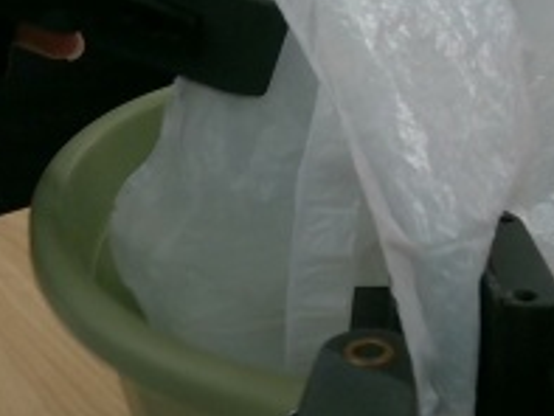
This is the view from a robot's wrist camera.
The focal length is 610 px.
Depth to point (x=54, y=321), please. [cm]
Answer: Roughly 44.5 centimetres.
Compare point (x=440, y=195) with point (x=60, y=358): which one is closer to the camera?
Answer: Point (x=440, y=195).
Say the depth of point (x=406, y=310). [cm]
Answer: Roughly 7.9 centimetres.
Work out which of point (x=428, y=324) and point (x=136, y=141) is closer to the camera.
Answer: Point (x=428, y=324).
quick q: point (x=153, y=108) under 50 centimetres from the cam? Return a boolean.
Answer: True
